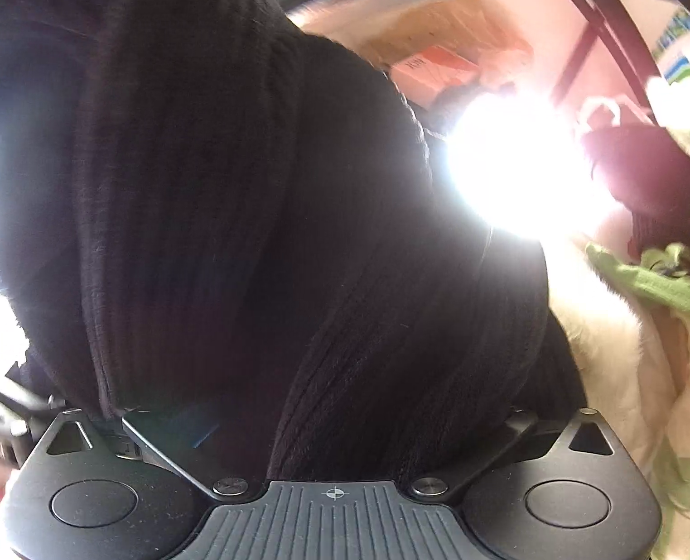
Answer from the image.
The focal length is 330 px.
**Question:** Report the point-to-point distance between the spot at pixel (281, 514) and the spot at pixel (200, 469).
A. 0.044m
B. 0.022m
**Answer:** B.

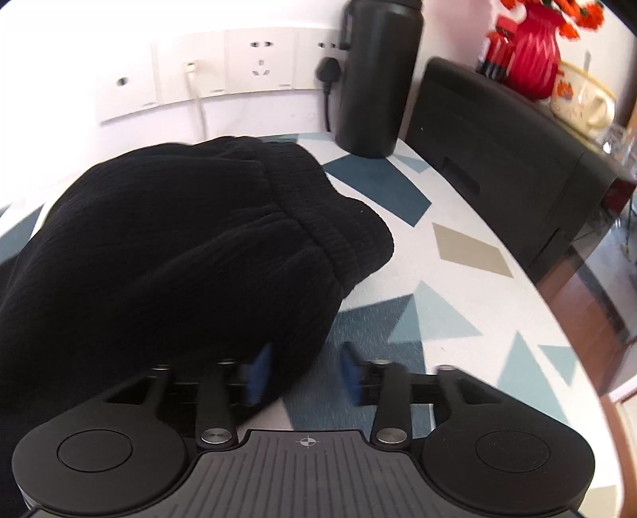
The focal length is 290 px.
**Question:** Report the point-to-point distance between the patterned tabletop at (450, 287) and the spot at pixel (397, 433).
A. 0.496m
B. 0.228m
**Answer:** B.

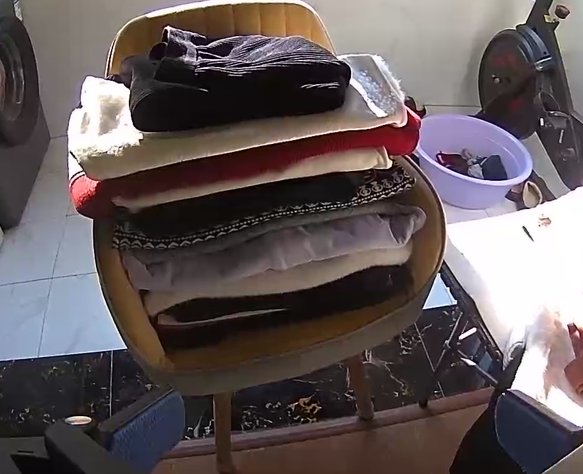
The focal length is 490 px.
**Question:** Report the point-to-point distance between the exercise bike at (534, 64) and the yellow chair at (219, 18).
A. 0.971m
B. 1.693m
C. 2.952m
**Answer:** A.

